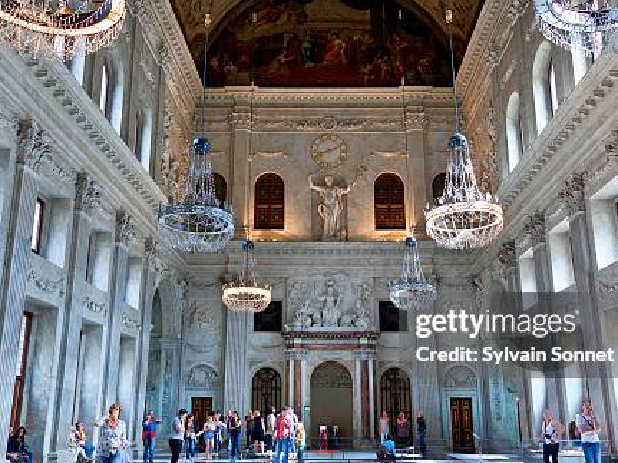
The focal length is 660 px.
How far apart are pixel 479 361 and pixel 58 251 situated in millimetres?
13875

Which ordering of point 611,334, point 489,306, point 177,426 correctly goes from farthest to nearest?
1. point 489,306
2. point 611,334
3. point 177,426

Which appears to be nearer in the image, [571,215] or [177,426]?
[177,426]

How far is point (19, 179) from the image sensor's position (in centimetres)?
1136

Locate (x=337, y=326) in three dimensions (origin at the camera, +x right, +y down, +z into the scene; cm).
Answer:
(93, 306, 2146)

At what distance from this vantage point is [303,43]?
25077 mm

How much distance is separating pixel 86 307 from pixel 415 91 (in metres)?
14.6

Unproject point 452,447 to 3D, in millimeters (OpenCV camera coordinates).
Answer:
(4517, 6820, 20785)

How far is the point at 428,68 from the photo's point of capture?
24.4 metres

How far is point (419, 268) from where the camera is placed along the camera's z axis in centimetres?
2045

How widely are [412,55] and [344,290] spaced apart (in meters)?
9.21

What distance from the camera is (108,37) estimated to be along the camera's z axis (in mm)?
8276

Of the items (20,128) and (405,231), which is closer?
(20,128)

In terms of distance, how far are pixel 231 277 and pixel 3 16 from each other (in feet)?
50.7

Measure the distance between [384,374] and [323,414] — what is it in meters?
2.45

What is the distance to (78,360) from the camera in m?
14.2

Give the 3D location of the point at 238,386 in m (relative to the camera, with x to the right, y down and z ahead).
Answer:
(-2.24, 4.95, 21.21)

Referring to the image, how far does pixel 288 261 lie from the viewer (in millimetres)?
22458

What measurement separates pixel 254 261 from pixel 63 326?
9.84 meters

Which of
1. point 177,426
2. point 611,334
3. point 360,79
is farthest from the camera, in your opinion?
point 360,79

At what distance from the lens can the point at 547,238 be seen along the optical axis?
15.4 meters

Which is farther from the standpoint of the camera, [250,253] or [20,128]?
[250,253]

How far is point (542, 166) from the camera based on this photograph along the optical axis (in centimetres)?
1509
